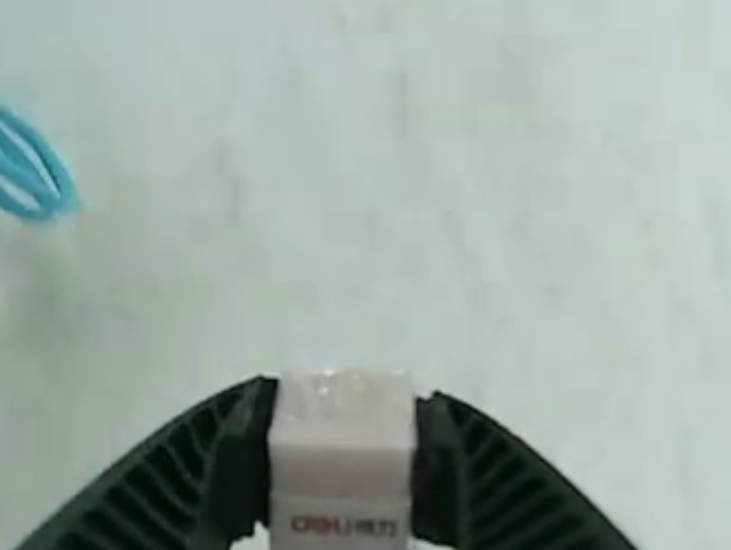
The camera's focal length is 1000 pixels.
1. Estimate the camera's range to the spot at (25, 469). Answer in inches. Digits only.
14.1
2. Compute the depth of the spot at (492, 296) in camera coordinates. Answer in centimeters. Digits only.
33.0
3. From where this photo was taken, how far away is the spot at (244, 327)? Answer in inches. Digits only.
13.8
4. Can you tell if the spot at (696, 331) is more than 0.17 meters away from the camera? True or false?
true
